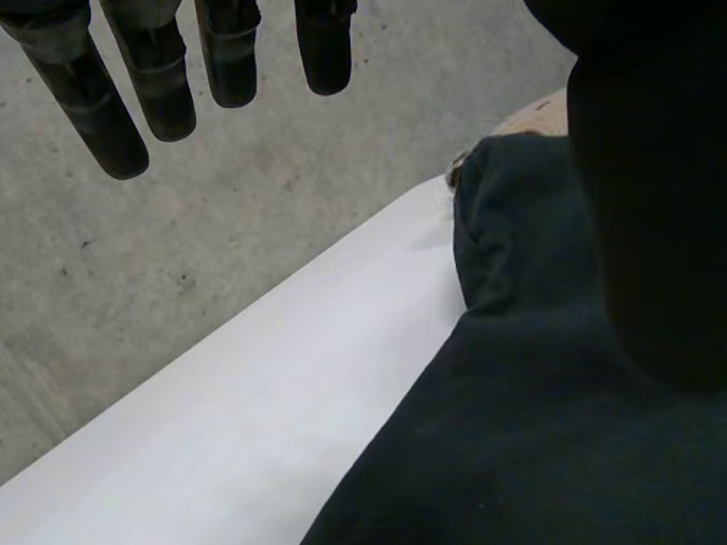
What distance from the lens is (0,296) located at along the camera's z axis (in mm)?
558

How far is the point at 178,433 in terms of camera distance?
0.45 meters

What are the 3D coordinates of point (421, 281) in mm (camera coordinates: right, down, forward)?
(51, 9, 506)

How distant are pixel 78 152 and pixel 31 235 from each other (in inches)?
4.17

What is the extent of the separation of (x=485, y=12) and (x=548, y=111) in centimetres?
58.0

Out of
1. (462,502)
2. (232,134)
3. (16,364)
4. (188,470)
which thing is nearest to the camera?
(462,502)

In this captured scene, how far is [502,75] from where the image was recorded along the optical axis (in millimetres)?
1086

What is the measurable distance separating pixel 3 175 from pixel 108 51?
0.18 meters

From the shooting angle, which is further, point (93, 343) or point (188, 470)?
point (93, 343)

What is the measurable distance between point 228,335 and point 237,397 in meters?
0.19

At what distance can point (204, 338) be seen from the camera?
0.69 m

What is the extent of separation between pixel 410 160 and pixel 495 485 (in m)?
0.77

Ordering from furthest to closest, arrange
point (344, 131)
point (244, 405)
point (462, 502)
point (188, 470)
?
1. point (344, 131)
2. point (244, 405)
3. point (188, 470)
4. point (462, 502)

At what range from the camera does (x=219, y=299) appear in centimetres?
70.9

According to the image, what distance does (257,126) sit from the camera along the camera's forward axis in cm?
75.7

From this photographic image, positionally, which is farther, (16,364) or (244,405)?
(16,364)

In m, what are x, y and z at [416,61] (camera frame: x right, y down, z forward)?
(0.085, -0.343, 0.945)

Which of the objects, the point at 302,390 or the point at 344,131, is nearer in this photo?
the point at 302,390

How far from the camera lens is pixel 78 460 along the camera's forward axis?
503mm

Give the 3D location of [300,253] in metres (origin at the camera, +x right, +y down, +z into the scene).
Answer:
(-0.088, -0.026, 0.788)

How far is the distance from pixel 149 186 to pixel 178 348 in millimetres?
194

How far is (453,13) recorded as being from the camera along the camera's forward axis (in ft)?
3.30

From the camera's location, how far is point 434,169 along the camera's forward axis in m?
0.96
